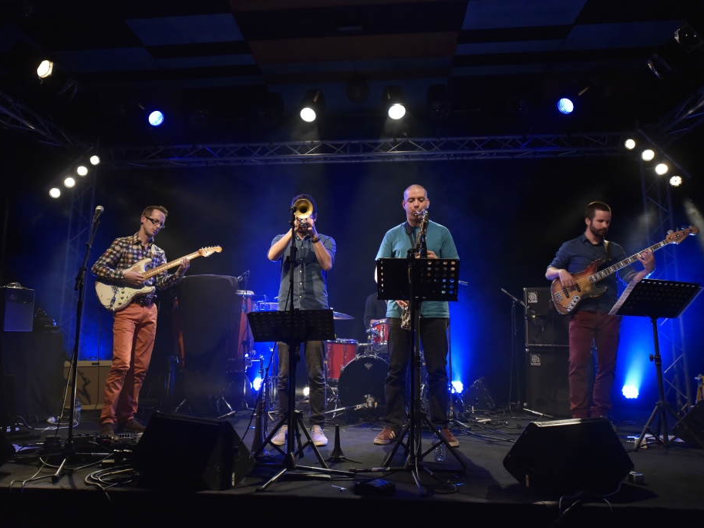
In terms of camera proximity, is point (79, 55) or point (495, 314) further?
point (495, 314)

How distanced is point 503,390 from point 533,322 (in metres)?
1.73

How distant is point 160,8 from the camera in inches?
243

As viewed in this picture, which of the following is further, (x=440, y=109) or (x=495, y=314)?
(x=495, y=314)

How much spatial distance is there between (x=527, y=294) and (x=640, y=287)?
125 inches

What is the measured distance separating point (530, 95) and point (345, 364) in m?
5.16

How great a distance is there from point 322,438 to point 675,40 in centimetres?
611

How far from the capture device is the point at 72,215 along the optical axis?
8567 mm

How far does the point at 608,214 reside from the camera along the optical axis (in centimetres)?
533

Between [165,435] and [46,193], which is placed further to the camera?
[46,193]

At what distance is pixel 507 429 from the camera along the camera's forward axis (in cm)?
580

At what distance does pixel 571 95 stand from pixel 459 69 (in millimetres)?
1723

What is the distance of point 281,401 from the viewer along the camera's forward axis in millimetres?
4721

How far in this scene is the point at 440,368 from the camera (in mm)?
4473

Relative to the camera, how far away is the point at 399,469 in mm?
3546

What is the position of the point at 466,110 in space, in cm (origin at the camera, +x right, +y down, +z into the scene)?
(174, -233, 743)

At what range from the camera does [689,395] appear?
22.5ft

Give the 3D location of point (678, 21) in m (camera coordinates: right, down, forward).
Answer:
(4.20, -3.12, 6.24)

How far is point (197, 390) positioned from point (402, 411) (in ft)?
11.2

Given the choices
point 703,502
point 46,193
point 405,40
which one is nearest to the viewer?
point 703,502

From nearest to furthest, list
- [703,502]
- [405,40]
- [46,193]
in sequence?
[703,502], [405,40], [46,193]

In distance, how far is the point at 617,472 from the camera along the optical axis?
3093 mm

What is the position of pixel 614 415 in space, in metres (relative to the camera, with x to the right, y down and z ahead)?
(3.89, 2.24, 7.21)
